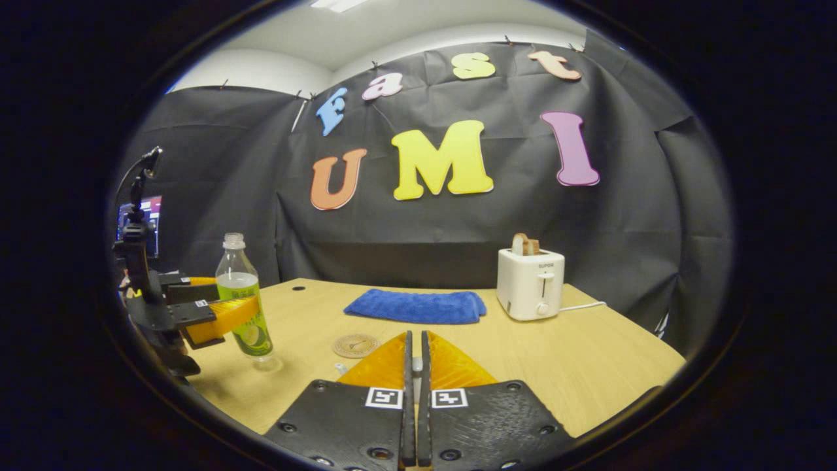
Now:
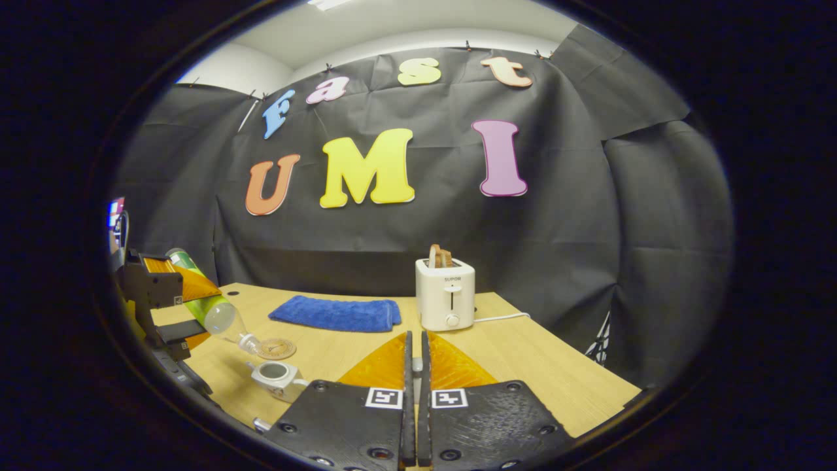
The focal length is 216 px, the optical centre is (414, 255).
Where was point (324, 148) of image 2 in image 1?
[393, 141]
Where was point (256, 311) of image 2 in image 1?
[328, 306]
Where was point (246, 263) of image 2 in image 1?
[312, 258]
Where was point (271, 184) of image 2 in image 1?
[338, 178]
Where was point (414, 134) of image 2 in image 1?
[485, 125]
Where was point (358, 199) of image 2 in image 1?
[435, 190]
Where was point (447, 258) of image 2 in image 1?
[534, 246]
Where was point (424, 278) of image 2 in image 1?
[517, 265]
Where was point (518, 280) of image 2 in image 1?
[592, 271]
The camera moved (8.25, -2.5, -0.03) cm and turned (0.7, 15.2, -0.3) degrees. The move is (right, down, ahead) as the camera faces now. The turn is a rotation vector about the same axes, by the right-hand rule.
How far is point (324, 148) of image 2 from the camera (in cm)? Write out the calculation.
Same point in image 1: (393, 141)
Lens distortion: too large to triangulate
Estimated depth ≈ 73.5 cm
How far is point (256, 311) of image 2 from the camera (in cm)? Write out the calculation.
Same point in image 1: (328, 306)
Lens distortion: too large to triangulate
Estimated depth ≈ 53.5 cm
